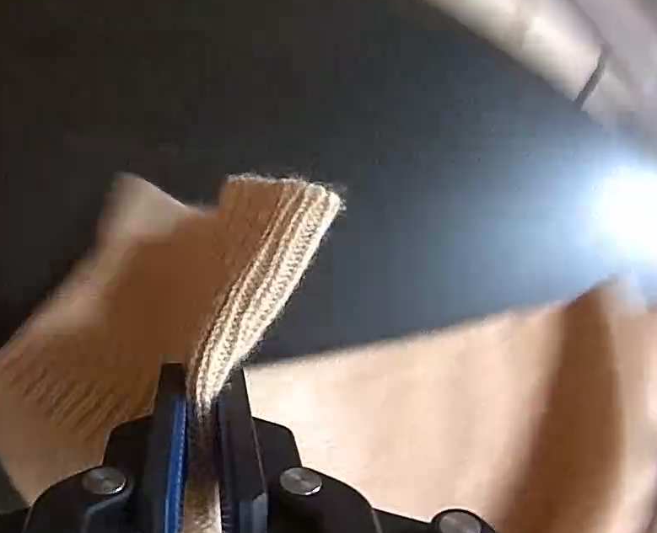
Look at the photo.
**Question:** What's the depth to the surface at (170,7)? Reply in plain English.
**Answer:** Approximately 0.197 meters.

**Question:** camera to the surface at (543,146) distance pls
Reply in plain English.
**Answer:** 0.273 meters.

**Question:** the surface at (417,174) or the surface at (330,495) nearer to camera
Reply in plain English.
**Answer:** The surface at (330,495), I think.

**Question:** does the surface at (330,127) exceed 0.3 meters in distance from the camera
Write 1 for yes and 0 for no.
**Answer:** 0

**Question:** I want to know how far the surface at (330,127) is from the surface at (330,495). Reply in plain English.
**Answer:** Around 0.162 meters.

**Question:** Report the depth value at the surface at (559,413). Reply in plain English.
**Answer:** The surface at (559,413) sits about 0.212 meters away.

